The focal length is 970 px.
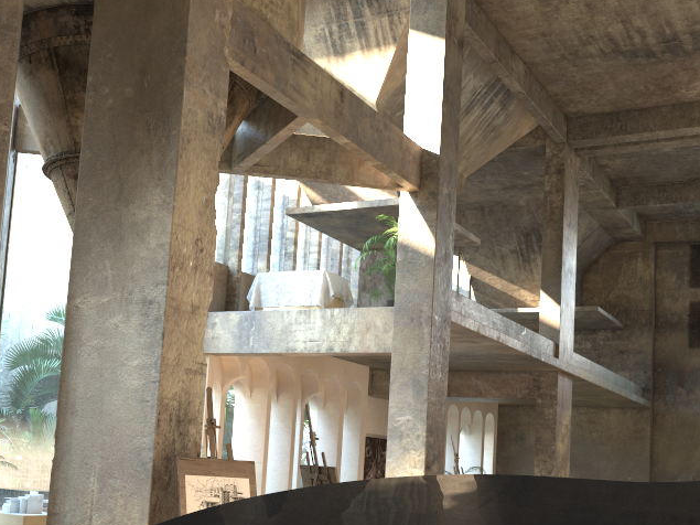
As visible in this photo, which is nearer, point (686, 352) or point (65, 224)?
point (686, 352)

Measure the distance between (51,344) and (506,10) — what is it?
1675 inches

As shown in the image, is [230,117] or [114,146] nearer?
[114,146]

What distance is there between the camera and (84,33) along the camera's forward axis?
10732 mm

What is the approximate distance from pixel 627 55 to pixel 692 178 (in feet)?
25.7

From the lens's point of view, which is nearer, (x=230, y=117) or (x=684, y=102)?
(x=230, y=117)

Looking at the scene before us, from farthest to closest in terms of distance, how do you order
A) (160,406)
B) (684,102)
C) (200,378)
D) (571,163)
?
(571,163) > (684,102) > (200,378) > (160,406)

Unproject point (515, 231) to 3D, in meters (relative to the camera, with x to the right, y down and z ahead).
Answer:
(4.48, -0.82, 26.92)

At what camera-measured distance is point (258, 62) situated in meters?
10.8

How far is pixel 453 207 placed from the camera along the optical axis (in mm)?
15030

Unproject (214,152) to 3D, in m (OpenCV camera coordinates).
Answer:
(-1.17, -0.94, 8.41)

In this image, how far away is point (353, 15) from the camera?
16663 millimetres

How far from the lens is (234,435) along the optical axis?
54015 mm

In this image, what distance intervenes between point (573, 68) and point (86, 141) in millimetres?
12810

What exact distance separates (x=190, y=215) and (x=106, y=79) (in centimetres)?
151

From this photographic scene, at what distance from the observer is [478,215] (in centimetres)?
2703

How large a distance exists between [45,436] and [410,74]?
40.8 m

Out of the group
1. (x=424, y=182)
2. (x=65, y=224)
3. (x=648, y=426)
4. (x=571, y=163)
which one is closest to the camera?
(x=424, y=182)

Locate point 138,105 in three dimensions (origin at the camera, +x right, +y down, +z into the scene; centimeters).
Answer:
(-180, -133, 828)

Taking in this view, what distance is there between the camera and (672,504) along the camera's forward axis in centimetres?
139

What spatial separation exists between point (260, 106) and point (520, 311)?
15.7 meters

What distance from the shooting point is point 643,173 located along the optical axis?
82.6 ft

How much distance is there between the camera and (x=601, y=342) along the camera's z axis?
29.4 meters
